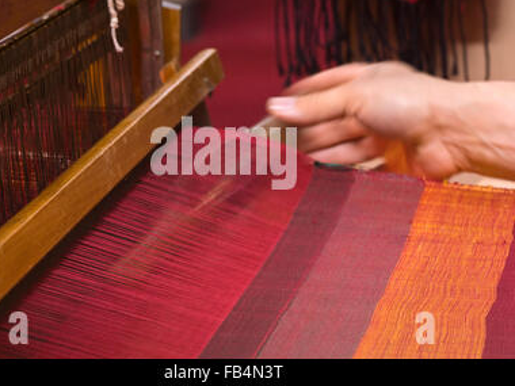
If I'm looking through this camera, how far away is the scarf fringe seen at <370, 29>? Approximately 176.8 centimeters
